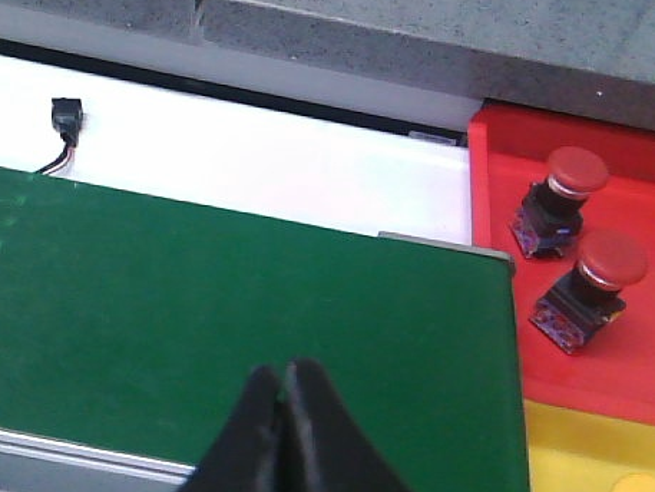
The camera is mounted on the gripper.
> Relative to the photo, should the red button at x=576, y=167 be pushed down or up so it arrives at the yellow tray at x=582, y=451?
Down
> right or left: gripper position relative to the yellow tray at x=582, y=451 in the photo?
Left
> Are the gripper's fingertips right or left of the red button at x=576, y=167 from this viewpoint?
Left
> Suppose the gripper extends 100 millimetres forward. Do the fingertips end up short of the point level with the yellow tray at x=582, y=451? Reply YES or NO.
YES
